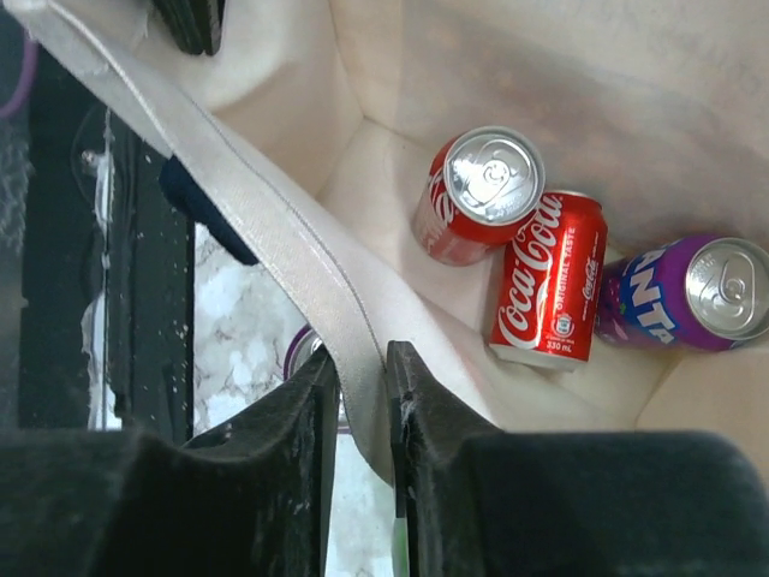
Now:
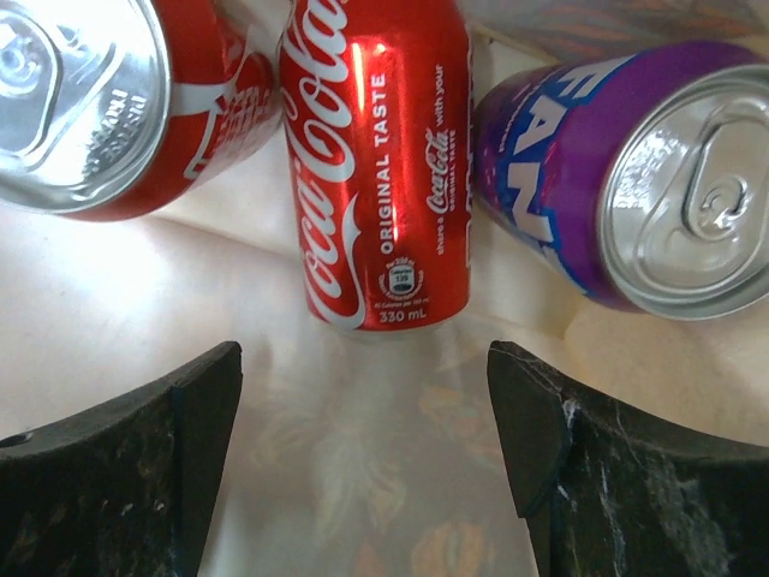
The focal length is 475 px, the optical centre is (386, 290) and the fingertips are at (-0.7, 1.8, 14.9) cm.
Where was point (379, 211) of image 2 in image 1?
[559, 287]
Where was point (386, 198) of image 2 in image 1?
[564, 282]
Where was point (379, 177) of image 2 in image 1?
[563, 271]
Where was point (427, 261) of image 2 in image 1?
[577, 320]
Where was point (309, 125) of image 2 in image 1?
[531, 243]
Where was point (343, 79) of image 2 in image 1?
[555, 226]
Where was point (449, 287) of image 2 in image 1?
[583, 342]
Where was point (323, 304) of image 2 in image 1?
[511, 334]
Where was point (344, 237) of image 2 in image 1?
[537, 297]
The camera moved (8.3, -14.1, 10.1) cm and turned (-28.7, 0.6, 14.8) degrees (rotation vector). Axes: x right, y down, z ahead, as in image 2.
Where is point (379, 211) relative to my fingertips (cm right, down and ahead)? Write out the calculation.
Same point in image 1: (559, 287)
Lens distortion: small
Corrected for the turn = (559, 287) rotated by (28.7, -0.6, -14.8) degrees = (540, -26)
Shift in y = -26 - 211 = -237 px
Pixels from centre = -26 - 290 = -316 px
Depth = (focal length × move down - pixels from centre × move ahead) / shift = (475 × (-14.1) - (-316) × 10.1) / (-237) = (-6697.5 - (-3191.6)) / (-237) = -3505.9 / (-237) = 14.8 cm
Right of the camera = (x - centre x) × depth / focal length = (379 - 386) × 14.8 / 475 = -0.2 cm
Down from the camera = (y - centre y) × depth / focal length = (211 - 290) × 14.8 / 475 = -2.5 cm
Offset = (right, down, depth) - fingertips = (-0.2, -2.5, 14.8) - (-0.7, 1.8, 14.9) = (0.5, -4.3, -0.1) cm
Between the fingers? no
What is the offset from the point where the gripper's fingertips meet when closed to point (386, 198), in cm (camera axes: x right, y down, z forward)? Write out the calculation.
Same point in image 1: (564, 282)
Lens distortion: small
Corrected for the turn = (564, 282) rotated by (28.7, -0.6, -14.8) degrees = (546, -34)
Shift in y = -34 - 198 = -232 px
Pixels from centre = -34 - 290 = -324 px
Depth = (focal length × move down - pixels from centre × move ahead) / shift = (475 × (-14.1) - (-324) × 10.1) / (-232) = (-6697.5 - (-3272.4)) / (-232) = -3425.1 / (-232) = 14.8 cm
Right of the camera = (x - centre x) × depth / focal length = (386 - 386) × 14.8 / 475 = 0.0 cm
Down from the camera = (y - centre y) × depth / focal length = (198 - 290) × 14.8 / 475 = -2.9 cm
Offset = (right, down, depth) - fingertips = (0.0, -2.9, 14.8) - (-0.7, 1.8, 14.9) = (0.7, -4.7, -0.1) cm
Between the fingers? no
